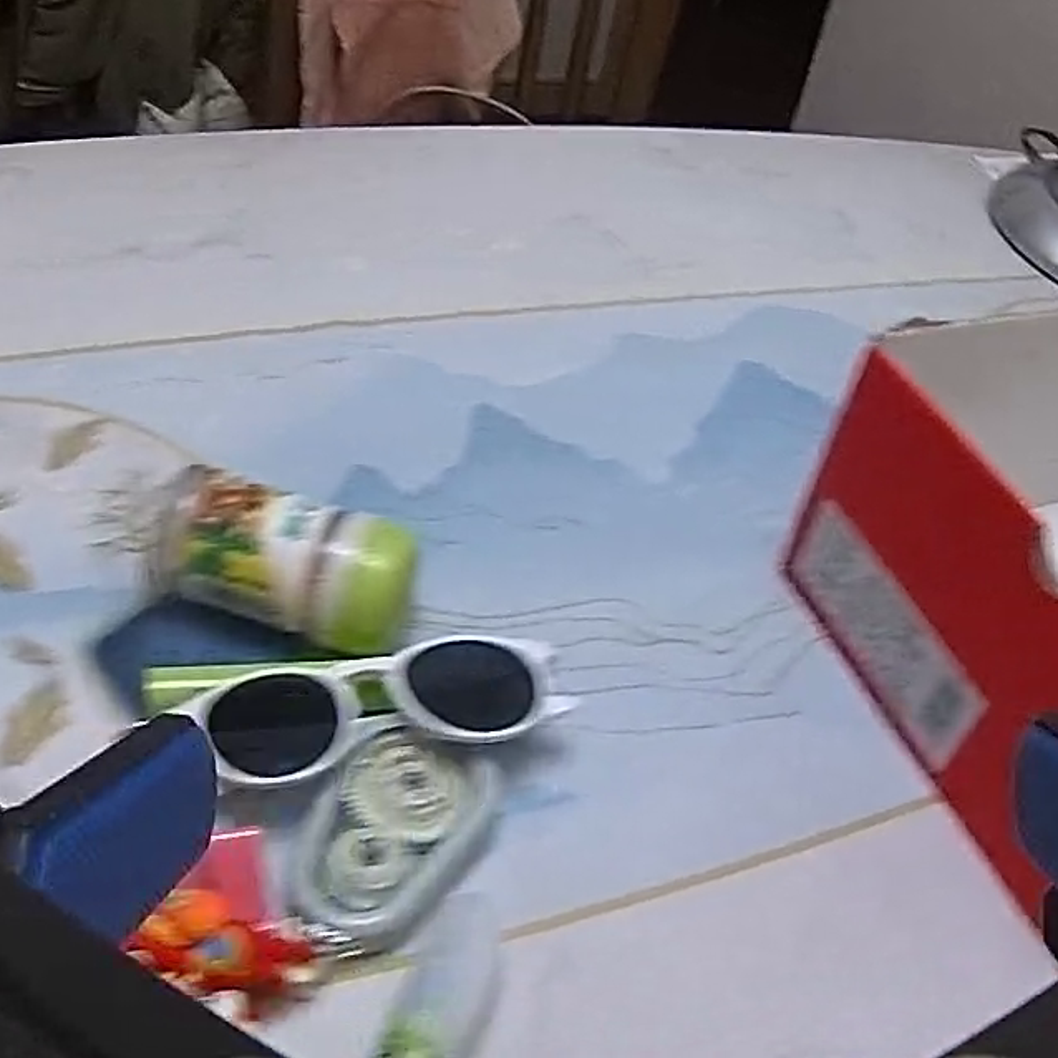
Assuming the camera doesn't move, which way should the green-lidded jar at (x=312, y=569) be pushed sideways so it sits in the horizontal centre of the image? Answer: right
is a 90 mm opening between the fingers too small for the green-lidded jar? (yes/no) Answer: no
